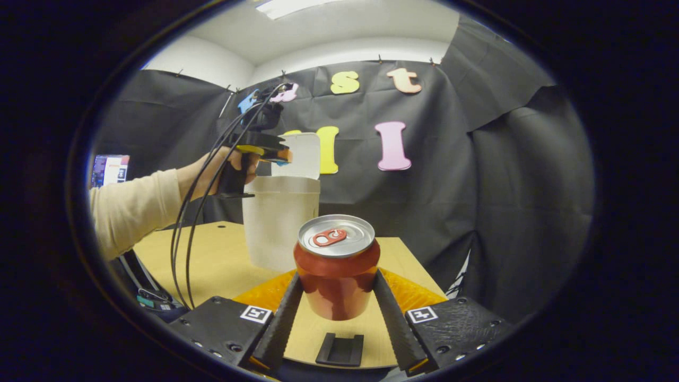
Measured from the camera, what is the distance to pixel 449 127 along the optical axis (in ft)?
2.340

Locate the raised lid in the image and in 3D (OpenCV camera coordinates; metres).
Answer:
(305, 154), at (-0.129, -0.171, 0.579)

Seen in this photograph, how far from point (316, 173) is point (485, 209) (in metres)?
0.794

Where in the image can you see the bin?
(281,223)

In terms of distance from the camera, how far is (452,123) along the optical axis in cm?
70.4

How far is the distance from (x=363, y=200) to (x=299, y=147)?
0.430 m

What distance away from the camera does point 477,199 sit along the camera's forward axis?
666 mm

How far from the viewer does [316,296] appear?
0.356ft

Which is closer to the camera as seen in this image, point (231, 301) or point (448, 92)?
point (231, 301)

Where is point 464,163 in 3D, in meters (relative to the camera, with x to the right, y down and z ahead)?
(0.635, -0.192, 0.696)

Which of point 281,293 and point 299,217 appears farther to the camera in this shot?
point 299,217

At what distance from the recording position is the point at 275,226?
0.413 metres

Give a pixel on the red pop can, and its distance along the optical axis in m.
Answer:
[336, 241], 0.107 m

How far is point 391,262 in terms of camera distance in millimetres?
498

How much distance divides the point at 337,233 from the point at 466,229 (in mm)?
889

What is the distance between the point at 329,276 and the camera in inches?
3.70

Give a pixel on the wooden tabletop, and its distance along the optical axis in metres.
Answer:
[223,260], 0.415 metres

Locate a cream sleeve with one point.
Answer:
[132, 209]

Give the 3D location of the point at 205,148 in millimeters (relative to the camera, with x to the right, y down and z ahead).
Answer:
(-1068, -428, 958)

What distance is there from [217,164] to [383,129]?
806 millimetres

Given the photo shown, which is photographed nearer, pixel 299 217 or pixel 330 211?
pixel 299 217

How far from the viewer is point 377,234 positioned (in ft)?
2.714

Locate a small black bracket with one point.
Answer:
[339, 347]
